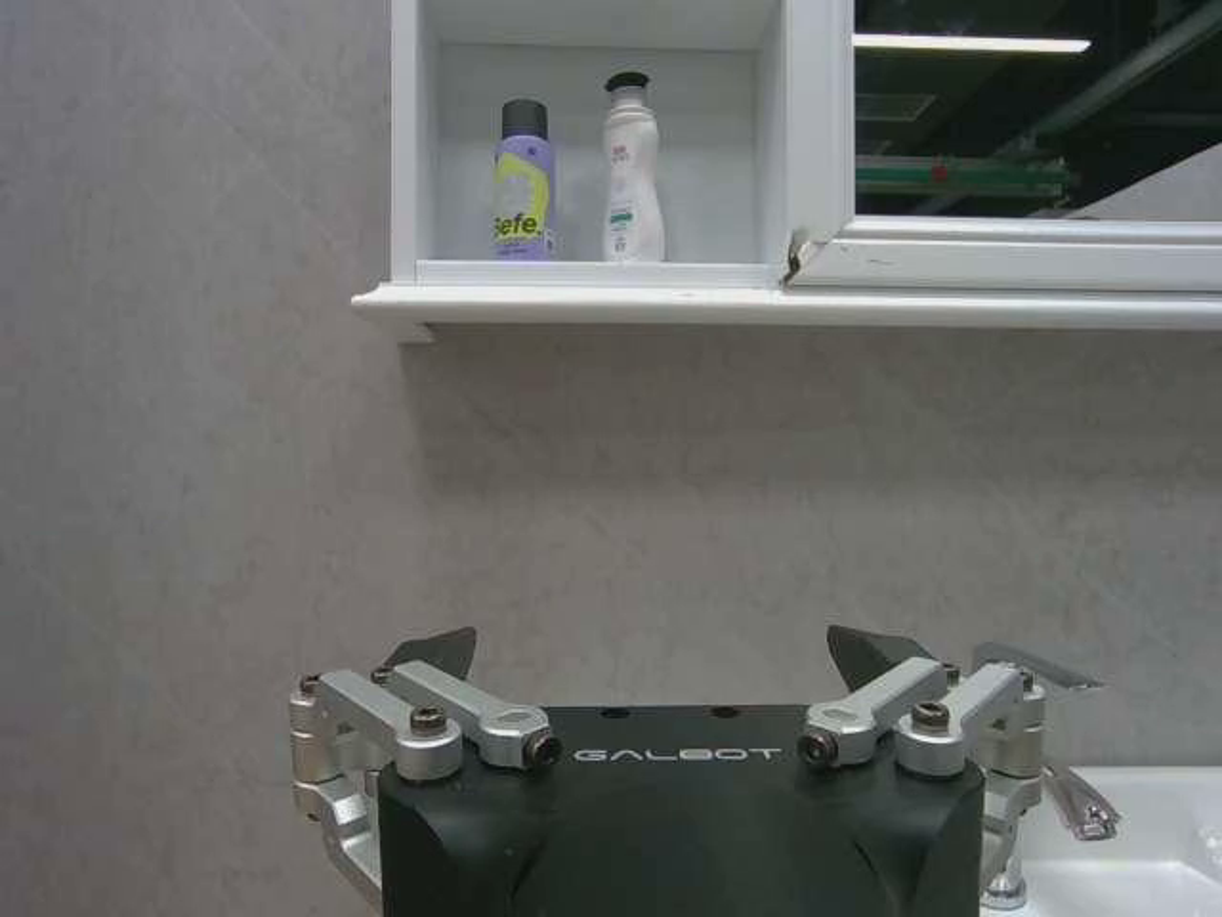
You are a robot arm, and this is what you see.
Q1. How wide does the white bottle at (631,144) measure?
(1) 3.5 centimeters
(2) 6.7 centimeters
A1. (1) 3.5 centimeters

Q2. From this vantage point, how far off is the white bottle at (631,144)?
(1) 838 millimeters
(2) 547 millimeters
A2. (2) 547 millimeters

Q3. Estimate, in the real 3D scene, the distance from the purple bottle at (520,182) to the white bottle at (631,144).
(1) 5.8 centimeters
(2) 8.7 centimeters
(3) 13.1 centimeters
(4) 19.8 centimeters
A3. (2) 8.7 centimeters

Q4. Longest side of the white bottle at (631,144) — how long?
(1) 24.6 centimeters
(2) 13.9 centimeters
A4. (2) 13.9 centimeters

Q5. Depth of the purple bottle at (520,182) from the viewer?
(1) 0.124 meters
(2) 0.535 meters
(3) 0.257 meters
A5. (2) 0.535 meters

